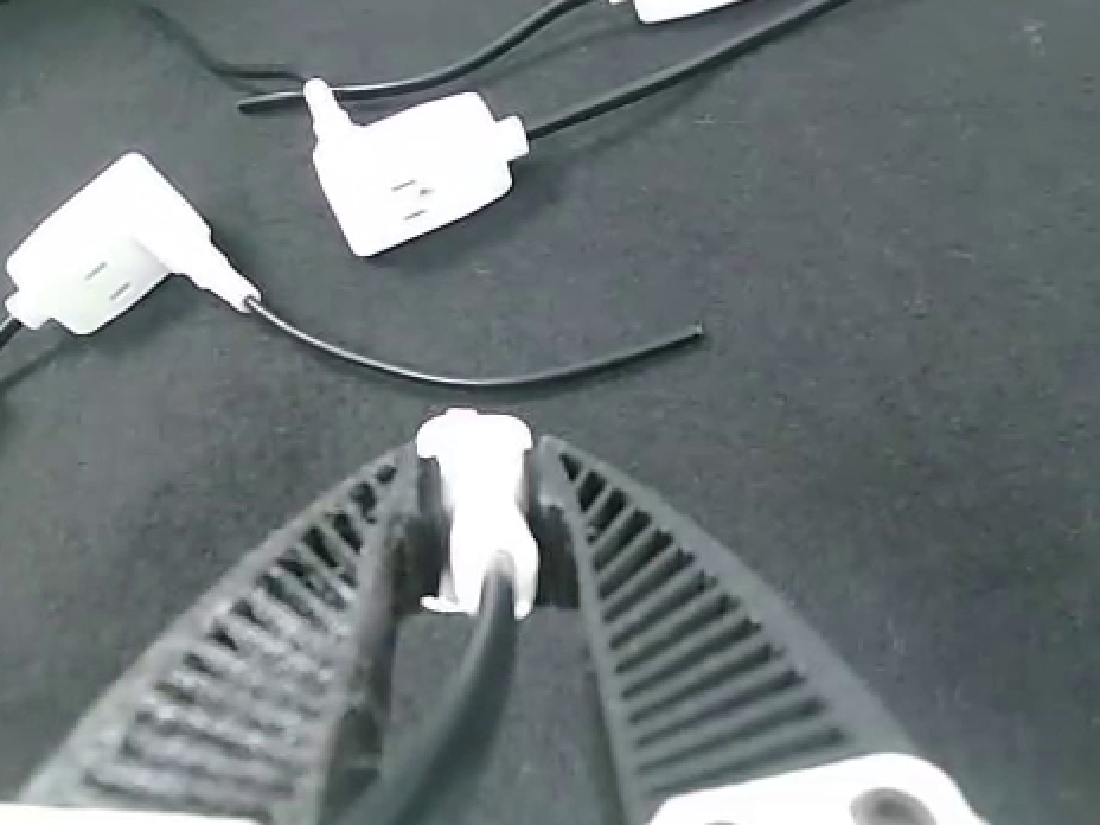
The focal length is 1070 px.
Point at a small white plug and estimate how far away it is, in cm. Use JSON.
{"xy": [126, 231], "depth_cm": 29.7}
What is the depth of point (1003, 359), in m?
0.23
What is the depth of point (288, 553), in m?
0.11
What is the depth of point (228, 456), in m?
0.27
